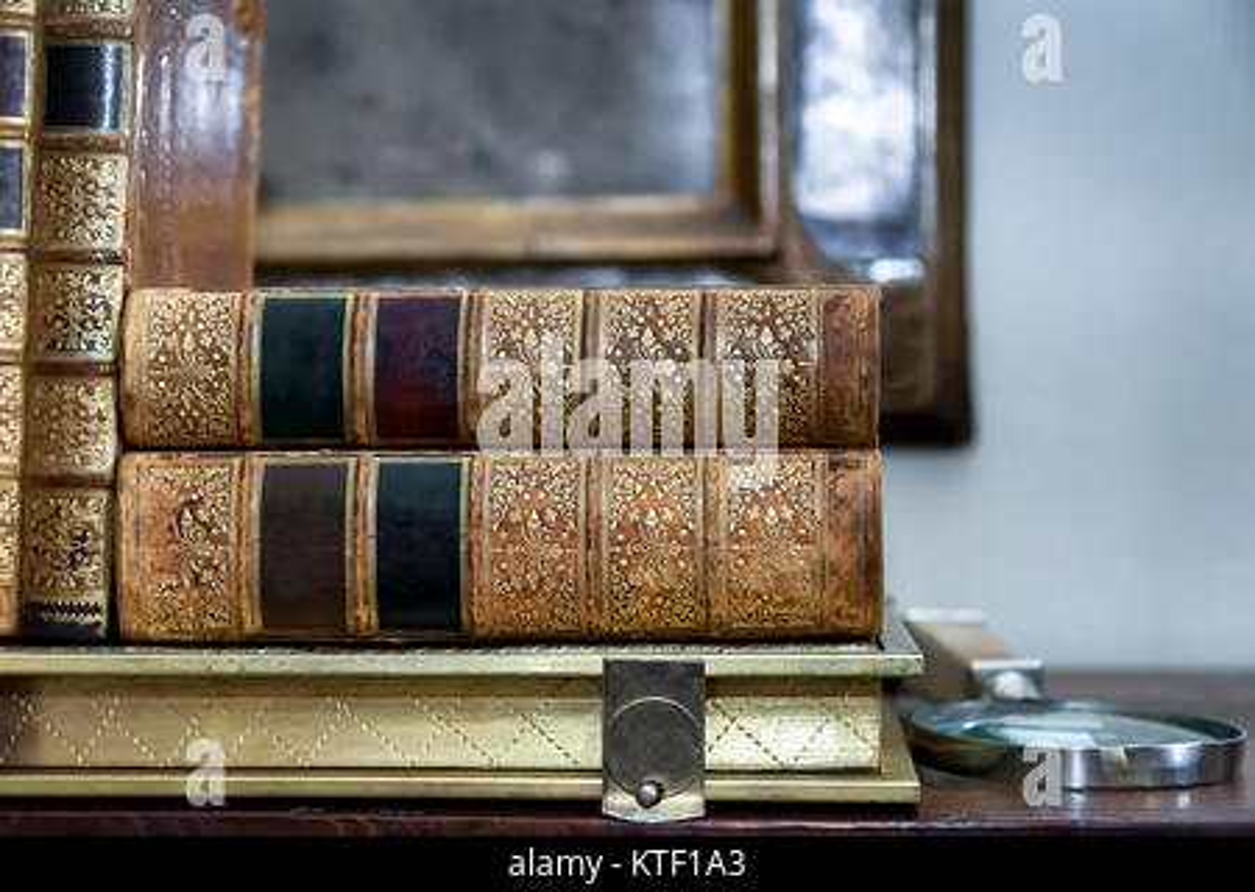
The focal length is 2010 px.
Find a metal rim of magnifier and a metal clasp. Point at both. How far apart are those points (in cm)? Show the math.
Metal rim of magnifier: pixel (1080, 759), depth ≈ 52.0 cm
Metal clasp: pixel (653, 740), depth ≈ 50.3 cm
Gap across the image ≈ 11.1 cm
Depth gap = 52.0 − 50.3 = 1.7 cm
Distance = √(gap across the image² + depth gap²) = √(11.1² + 1.7²) = 11.2 cm
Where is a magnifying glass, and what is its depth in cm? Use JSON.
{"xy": [1047, 720], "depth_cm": 59.0}
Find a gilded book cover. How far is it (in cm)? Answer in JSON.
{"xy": [497, 547], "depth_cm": 51.2}
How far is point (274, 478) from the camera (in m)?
0.517
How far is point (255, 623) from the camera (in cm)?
51.6
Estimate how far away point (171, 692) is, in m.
0.516
